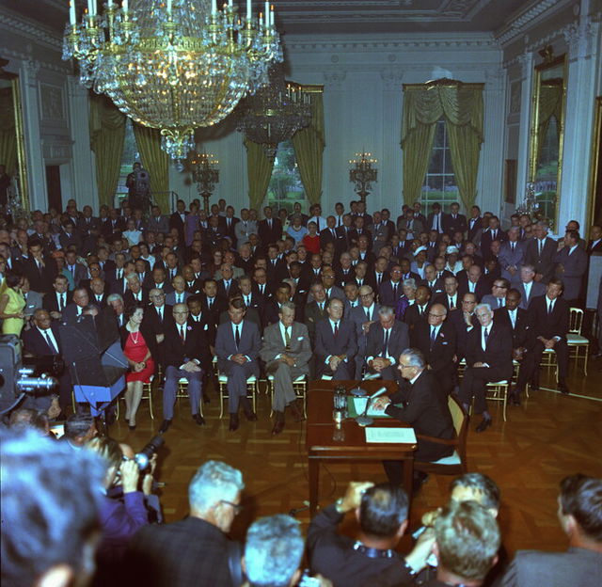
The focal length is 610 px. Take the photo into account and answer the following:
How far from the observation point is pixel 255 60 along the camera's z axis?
5426 millimetres

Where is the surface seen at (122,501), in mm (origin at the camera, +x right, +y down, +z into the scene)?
(-905, 1058, 3121)

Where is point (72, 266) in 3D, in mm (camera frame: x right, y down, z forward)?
(-3279, -385, 8836)

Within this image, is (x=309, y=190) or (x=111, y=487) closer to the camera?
(x=111, y=487)

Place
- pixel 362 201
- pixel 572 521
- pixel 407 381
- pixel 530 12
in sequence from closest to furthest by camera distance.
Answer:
pixel 572 521, pixel 407 381, pixel 530 12, pixel 362 201

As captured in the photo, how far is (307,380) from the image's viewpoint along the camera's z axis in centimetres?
679

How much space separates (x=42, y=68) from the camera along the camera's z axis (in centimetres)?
1239

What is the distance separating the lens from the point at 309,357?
6.81 meters

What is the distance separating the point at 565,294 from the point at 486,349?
266cm

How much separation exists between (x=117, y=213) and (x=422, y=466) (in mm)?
9996

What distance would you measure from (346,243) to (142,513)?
8.97m

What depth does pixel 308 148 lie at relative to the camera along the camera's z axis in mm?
14859

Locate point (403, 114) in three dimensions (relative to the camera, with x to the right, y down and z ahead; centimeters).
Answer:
(244, -425, 1457)

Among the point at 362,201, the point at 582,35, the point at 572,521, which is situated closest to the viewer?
the point at 572,521

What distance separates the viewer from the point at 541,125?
11383 millimetres

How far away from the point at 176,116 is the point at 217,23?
88 cm

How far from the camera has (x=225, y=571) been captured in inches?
87.9

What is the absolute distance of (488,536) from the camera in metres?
2.17

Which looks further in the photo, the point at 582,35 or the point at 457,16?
the point at 457,16

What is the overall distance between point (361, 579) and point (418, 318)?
4.97 m

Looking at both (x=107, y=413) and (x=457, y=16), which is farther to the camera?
(x=457, y=16)

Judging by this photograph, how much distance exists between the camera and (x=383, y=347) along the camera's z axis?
22.2ft

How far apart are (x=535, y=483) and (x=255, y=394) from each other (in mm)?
3081
